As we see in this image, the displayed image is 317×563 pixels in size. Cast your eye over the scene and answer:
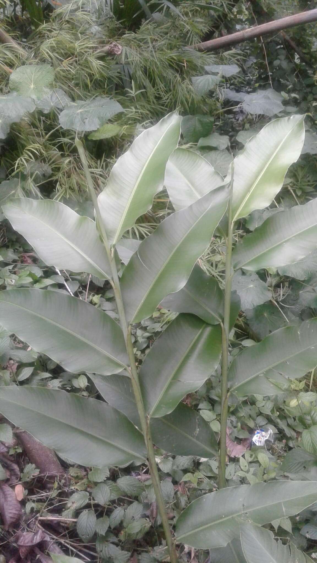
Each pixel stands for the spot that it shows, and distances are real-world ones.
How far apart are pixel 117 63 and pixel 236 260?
5.16 ft

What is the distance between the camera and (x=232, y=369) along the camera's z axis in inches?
24.0

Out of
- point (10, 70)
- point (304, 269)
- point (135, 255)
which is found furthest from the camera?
point (10, 70)

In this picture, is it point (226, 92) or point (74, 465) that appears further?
point (226, 92)

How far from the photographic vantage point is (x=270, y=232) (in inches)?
22.8

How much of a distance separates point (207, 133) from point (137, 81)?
0.43 meters

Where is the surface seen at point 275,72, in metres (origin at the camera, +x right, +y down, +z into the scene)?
(0.81, -1.45, 2.37)

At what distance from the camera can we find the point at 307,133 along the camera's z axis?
5.59 ft

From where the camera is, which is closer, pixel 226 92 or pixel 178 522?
pixel 178 522

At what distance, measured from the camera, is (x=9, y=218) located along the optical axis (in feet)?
1.75

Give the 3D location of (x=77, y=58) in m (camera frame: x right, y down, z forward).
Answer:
(-0.37, -1.02, 1.56)

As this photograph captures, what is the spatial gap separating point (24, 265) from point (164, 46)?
1348 millimetres

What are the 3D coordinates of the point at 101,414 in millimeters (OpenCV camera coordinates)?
(-92, 216, 552)

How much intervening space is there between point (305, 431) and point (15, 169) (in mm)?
1424

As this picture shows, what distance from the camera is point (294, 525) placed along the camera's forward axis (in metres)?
0.83

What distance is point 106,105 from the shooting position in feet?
4.53

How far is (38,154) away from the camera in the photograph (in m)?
1.43

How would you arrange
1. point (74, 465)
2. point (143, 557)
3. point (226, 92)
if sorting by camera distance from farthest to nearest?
point (226, 92), point (74, 465), point (143, 557)

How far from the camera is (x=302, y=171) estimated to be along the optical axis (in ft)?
5.73

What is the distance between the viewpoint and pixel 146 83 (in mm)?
1697

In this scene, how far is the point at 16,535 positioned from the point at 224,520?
1.84ft

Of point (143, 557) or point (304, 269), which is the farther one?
point (304, 269)

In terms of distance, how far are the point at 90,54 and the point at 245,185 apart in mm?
1417
